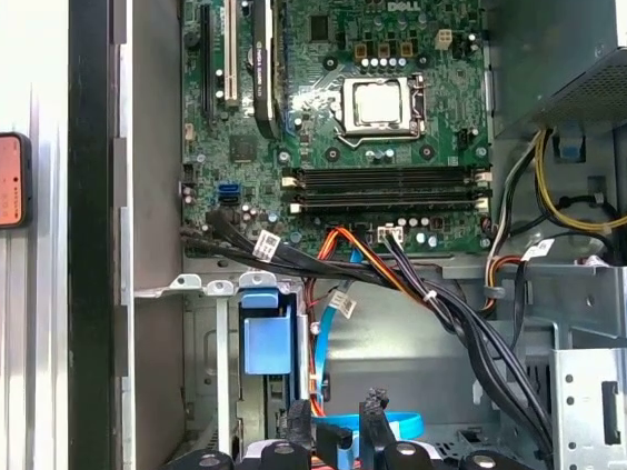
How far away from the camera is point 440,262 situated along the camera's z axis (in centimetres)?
35.6

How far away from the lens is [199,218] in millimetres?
346

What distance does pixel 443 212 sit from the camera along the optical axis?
1.140ft

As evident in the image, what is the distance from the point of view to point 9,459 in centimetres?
35.3

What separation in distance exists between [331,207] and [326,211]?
1.1cm

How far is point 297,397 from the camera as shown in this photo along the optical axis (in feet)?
0.697

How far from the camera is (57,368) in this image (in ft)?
1.174

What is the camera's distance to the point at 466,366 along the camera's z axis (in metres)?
0.357

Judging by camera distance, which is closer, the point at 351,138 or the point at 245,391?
the point at 245,391

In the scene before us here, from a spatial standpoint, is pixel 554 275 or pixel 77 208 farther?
pixel 554 275

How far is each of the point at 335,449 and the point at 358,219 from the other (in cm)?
20.9

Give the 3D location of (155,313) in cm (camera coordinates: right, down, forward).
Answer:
(-10.6, 5.3, 29.0)

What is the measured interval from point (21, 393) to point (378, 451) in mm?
366

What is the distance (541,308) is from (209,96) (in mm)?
282

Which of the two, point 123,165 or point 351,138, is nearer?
point 123,165

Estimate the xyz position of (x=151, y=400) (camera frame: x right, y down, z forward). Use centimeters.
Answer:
(-10.1, 10.3, 26.9)

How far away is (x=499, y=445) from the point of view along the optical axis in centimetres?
33.3
